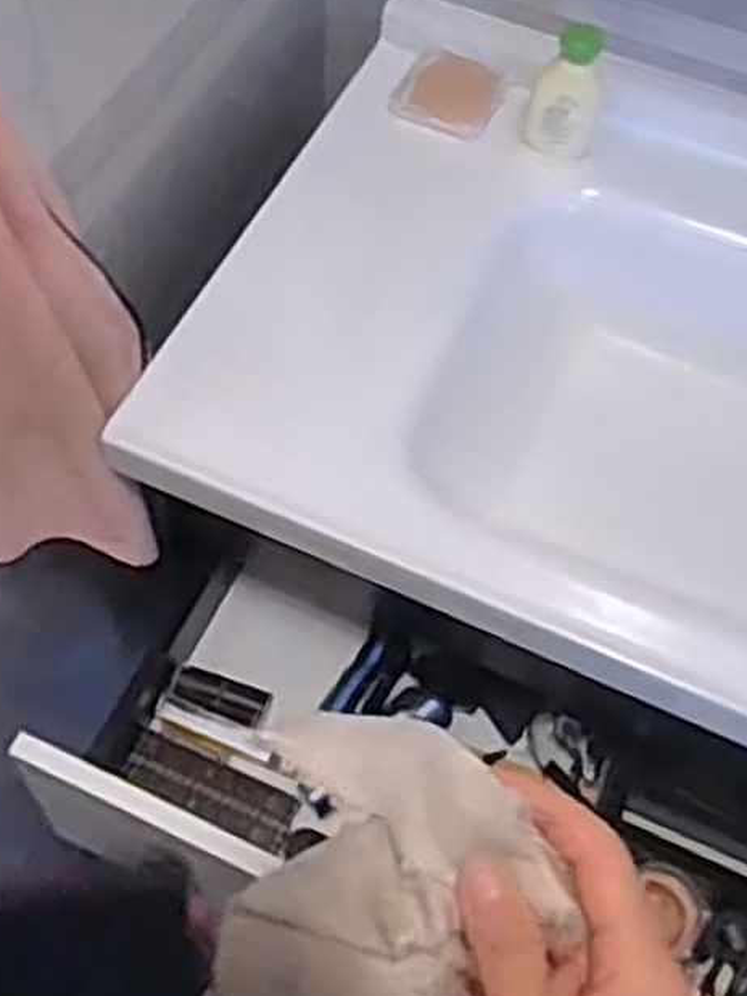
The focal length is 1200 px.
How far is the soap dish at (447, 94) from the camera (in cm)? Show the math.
Edges: (404, 77), (497, 108)
Real size ≈ 8.4 cm
Apparent size = √((497 − 404)² + (108 − 77)²) = 98 px
Depth = focal length × real size / apparent size = 1200 × 8.4 / 98 = 102.9 cm
